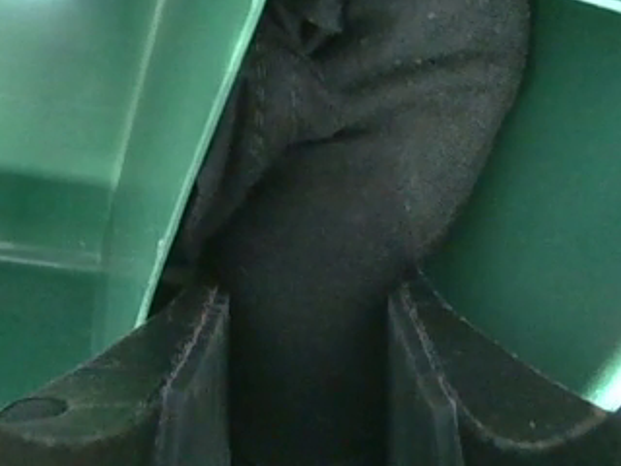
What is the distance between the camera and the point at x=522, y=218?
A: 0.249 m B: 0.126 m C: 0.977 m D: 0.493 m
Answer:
B
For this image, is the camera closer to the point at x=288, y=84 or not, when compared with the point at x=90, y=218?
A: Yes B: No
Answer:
A
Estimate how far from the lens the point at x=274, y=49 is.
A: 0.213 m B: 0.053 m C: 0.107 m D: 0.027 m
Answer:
C
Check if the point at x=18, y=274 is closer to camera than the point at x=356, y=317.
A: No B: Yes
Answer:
A
